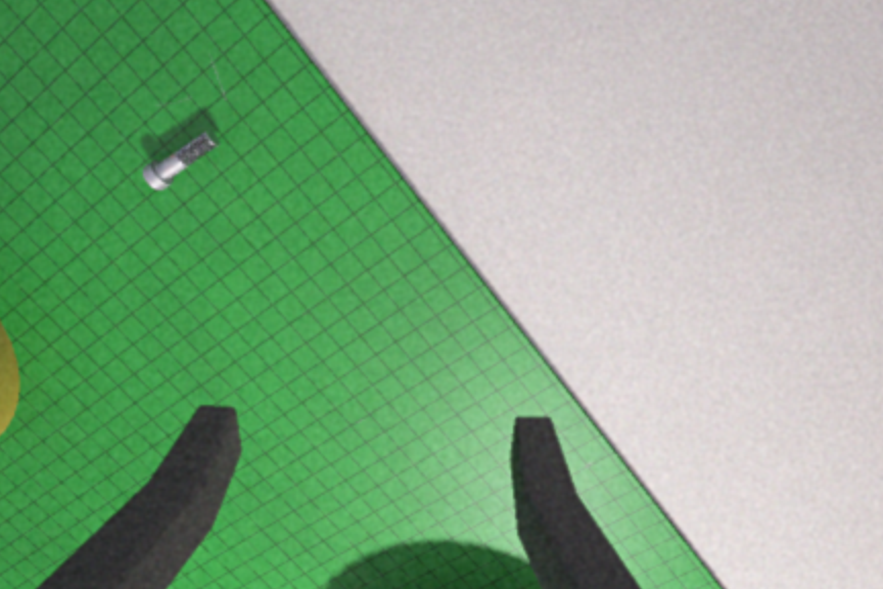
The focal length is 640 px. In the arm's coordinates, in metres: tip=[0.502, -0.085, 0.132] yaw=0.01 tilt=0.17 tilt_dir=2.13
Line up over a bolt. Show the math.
Bolt: pixel (178, 160)
Spot straight below the gripper: (440, 236)
Offset right in the image ~ -0.085 m
Offset up in the image ~ 0.023 m
Image right, in the arm's axes = (cos(yaw), sin(yaw)) = (cos(0.01), sin(0.01)) = (1.000, 0.010)
Image up, in the arm's axes = (-sin(yaw), cos(yaw)) = (-0.010, 1.000)
Move = offset right * image right + offset up * image up = -0.085 * (1.000, 0.010) + 0.023 * (-0.010, 1.000) = (-0.085, 0.022) m
Target = tip + move = (0.502, -0.085) + (-0.085, 0.022) = (0.417, -0.063) m
Distance to move = sqrt((-0.085)**2 + 0.022**2) = 0.088 m
Lined up to begin with (within 0.02 m)? 0.088 >= 0.02, so no
